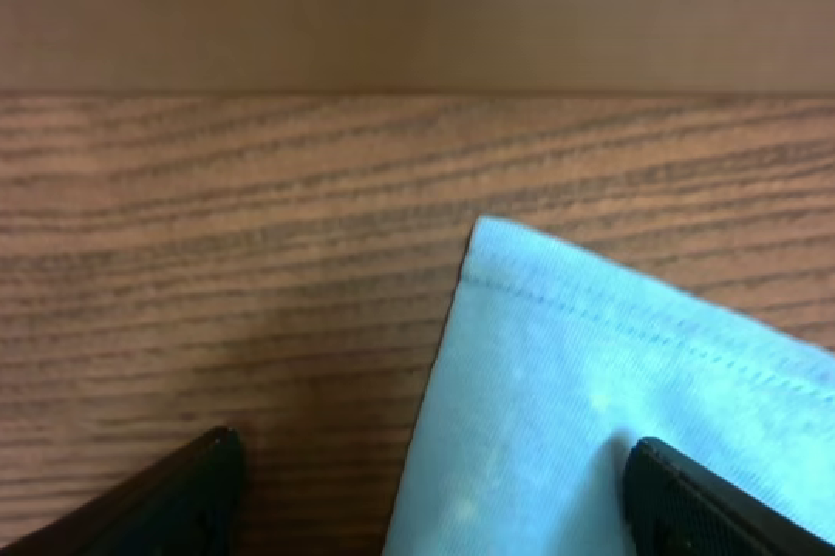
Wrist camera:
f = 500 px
<question>The light blue T-shirt near (589, 362): how far in front of the fingers, along the direction the hand points (inches)? Number only.</question>
<answer>0.8</answer>
<question>Q: in the gripper frame, how should the end effector translate to align with the light blue T-shirt near (589, 362) (inches)? Number only. Use signs: + is right and up.</question>
<answer>1.3, 0.3</answer>
